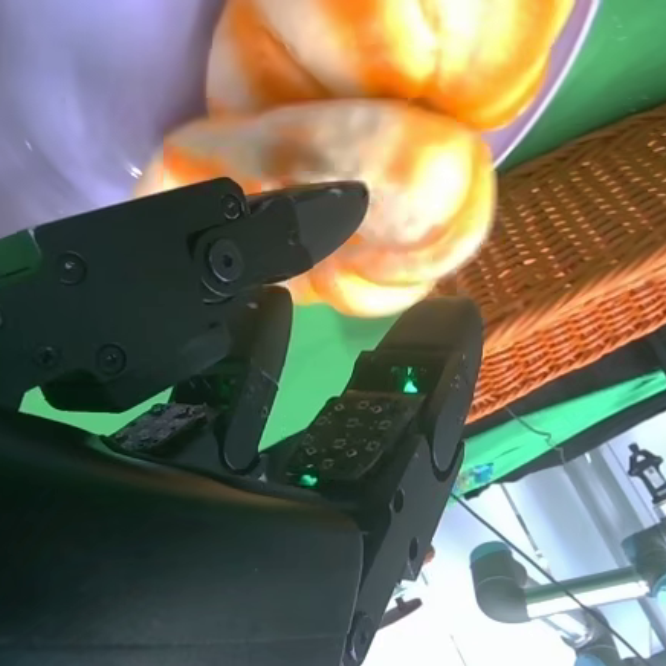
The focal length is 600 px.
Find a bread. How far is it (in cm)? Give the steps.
Location: (469, 60)
Edges: (210, 64), (547, 64)
Span in pixels = 547 - 210 = 337 px
Actual span: about 9.2 cm
Depth = focal length * actual span / span in pixels = 600 * 9.2 / 337 = 16.4 cm
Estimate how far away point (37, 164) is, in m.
0.17
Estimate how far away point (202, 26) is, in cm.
15.8
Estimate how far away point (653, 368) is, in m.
0.86
